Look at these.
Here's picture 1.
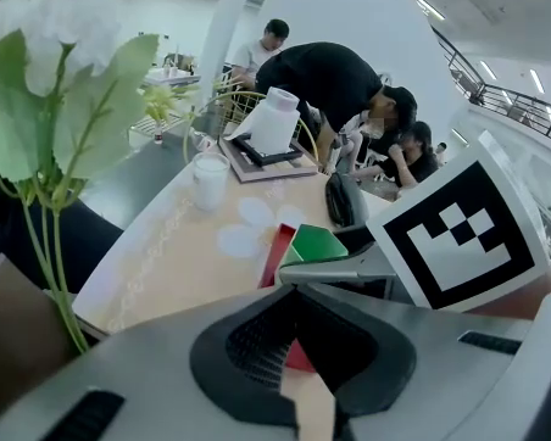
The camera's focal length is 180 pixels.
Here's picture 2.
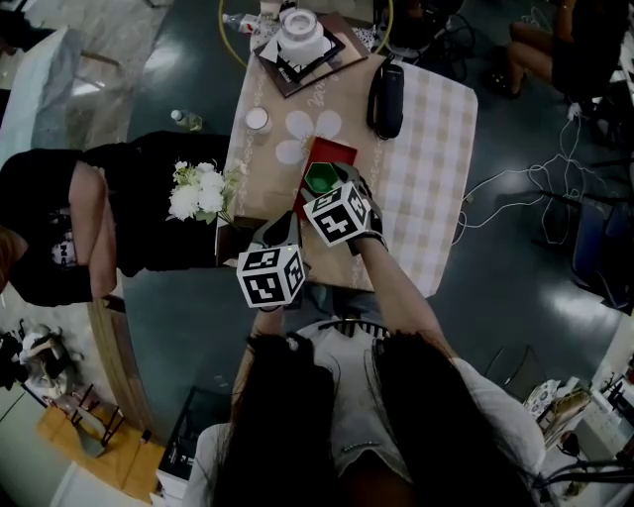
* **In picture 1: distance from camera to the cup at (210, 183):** 25.6 centimeters.
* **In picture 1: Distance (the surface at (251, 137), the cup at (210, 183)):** 18.4 centimeters.
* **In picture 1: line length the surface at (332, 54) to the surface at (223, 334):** 100.9 centimeters.
